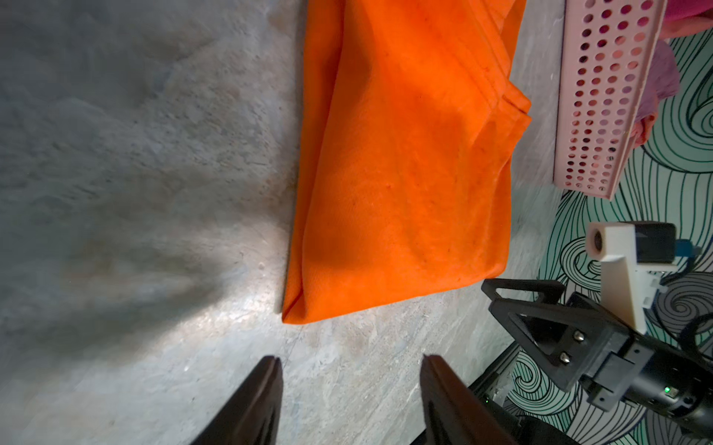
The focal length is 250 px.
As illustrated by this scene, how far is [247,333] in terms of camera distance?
12.0cm

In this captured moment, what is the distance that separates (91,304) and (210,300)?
35 millimetres

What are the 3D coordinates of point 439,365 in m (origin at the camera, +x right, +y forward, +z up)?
(0.030, 0.086, -0.045)

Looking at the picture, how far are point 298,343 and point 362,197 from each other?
0.09m

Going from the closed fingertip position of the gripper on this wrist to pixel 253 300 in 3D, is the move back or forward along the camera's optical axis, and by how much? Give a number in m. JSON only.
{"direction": "forward", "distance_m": 0.023}

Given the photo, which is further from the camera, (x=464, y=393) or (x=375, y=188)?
(x=375, y=188)

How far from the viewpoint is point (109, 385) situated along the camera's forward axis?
89mm

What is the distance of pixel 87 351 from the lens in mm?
83

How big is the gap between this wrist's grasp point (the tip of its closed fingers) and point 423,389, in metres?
0.03

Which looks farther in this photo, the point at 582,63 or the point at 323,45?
the point at 582,63

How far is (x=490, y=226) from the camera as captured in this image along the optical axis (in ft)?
0.71

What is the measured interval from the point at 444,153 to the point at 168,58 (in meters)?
0.13

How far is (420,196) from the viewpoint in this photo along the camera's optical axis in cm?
13.9

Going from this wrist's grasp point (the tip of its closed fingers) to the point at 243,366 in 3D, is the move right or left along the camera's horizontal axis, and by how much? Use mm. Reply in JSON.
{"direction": "left", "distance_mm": 54}

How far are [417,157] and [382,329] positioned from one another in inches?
5.10

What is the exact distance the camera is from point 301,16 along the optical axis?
104 millimetres

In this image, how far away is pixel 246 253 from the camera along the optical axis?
111 millimetres

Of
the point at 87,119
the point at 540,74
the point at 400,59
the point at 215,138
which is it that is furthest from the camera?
the point at 540,74

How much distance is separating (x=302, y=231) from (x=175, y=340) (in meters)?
0.07

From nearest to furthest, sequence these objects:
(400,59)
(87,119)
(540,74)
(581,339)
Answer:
1. (87,119)
2. (400,59)
3. (581,339)
4. (540,74)

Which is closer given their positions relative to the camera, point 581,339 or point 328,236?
point 328,236

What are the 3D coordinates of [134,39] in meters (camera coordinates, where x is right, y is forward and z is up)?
(-0.065, 0.075, 0.053)

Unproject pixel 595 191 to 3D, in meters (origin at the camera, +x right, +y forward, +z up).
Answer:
(0.406, 0.417, 0.055)

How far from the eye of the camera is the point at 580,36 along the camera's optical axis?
11.67 inches

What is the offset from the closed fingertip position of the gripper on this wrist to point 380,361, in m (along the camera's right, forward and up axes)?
(0.024, 0.115, -0.055)

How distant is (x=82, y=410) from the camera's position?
3.38 inches

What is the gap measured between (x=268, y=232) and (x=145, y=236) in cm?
4.4
